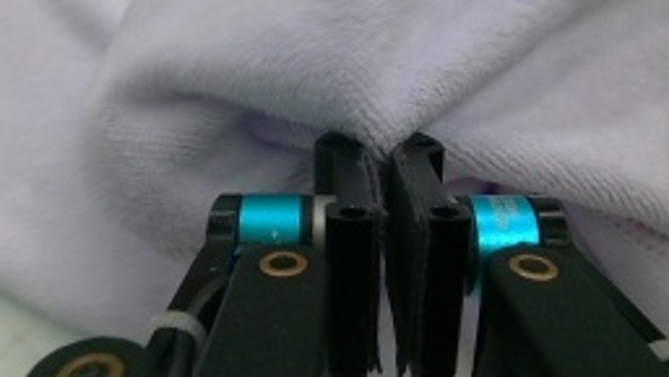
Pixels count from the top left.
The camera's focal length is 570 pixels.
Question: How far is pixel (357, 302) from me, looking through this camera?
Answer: 0.084 metres, roughly.

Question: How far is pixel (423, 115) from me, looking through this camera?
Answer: 0.111 metres, roughly.

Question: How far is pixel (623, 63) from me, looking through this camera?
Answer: 0.141 metres, roughly.

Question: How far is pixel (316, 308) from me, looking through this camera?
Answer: 0.065 metres, roughly.

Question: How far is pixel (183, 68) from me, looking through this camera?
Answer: 0.119 metres, roughly.

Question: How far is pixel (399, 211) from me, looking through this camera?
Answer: 0.091 metres, roughly.

